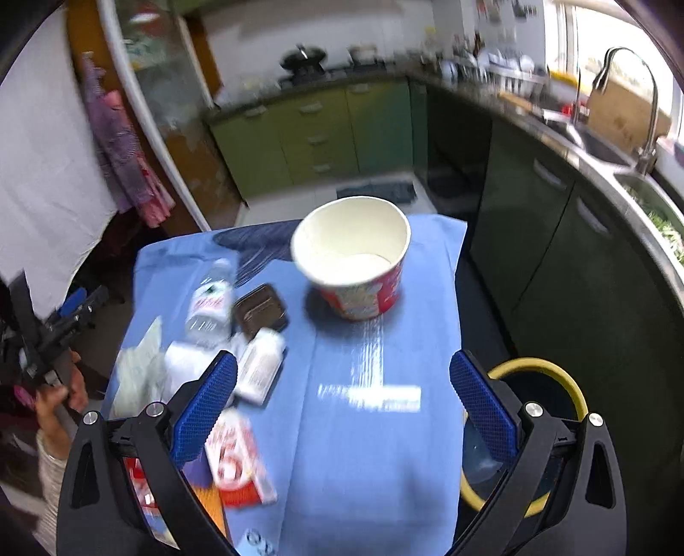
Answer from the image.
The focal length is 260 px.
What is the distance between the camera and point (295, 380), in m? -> Approx. 0.310 m.
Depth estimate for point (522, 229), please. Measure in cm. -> Approx. 69.1 cm.
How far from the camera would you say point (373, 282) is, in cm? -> Approx. 26.1 cm.
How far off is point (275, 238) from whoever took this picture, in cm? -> Approx. 45.0 cm.
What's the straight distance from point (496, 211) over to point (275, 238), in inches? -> Approx. 32.4 in.
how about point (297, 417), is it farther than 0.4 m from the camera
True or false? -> False.
